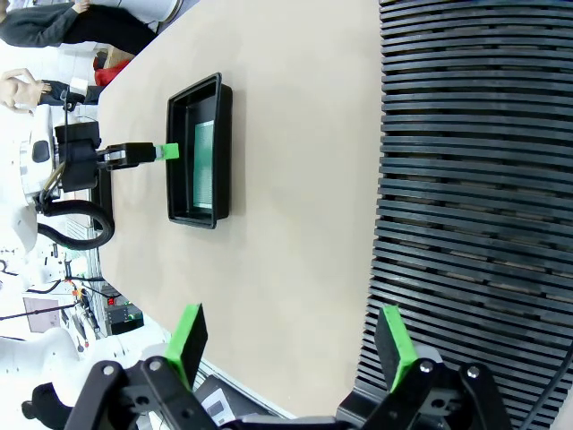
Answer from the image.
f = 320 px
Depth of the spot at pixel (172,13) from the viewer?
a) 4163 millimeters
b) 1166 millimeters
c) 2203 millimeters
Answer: c
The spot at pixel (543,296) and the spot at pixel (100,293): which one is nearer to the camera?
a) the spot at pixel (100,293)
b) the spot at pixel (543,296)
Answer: b
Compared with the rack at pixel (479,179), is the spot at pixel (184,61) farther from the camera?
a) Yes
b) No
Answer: a
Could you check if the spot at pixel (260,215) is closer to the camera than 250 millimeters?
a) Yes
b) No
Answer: b
